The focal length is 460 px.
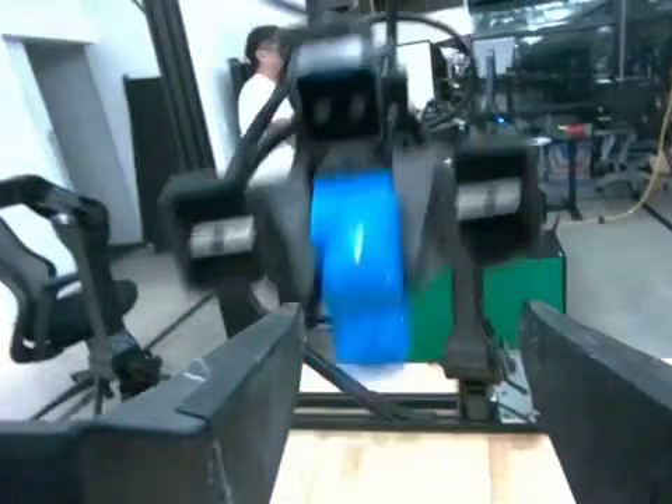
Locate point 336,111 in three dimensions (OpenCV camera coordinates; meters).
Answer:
(0.001, -0.070, 0.227)

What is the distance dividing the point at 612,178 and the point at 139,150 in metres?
4.721

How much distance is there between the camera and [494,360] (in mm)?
658

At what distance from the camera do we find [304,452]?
2.372 feet

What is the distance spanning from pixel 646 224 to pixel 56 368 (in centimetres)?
439.5

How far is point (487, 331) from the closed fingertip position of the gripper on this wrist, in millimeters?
600

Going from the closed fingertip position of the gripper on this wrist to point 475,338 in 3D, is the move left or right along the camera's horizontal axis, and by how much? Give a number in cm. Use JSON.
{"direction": "right", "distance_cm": 18.3}

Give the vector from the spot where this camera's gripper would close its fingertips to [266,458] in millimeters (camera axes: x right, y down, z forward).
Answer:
(-33, 18, -28)

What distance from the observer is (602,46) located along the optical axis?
155.21 inches

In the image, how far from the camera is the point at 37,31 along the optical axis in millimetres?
4010

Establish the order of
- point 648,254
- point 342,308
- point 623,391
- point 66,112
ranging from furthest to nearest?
point 66,112 > point 648,254 > point 342,308 > point 623,391

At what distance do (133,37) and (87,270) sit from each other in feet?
14.238

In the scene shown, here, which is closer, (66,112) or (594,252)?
(594,252)

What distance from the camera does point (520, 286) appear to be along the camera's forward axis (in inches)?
62.45

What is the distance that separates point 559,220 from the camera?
4.017 meters

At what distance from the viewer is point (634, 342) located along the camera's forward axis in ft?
6.977

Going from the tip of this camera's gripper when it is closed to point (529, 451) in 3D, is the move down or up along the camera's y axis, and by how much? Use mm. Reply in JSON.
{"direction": "down", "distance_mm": 270}

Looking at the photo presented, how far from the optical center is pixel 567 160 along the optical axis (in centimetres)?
421.3

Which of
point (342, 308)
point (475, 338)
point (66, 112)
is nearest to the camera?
point (342, 308)

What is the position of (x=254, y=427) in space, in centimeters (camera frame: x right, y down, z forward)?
(-1.3, 2.7, 7.2)

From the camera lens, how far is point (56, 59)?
4.422 meters

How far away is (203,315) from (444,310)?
2.152m

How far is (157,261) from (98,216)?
4.132 m

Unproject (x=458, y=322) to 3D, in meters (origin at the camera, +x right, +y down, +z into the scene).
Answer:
(0.182, 0.104, 0.660)

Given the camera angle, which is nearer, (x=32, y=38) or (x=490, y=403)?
(x=490, y=403)

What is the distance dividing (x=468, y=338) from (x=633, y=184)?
15.211ft

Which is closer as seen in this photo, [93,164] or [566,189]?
[566,189]
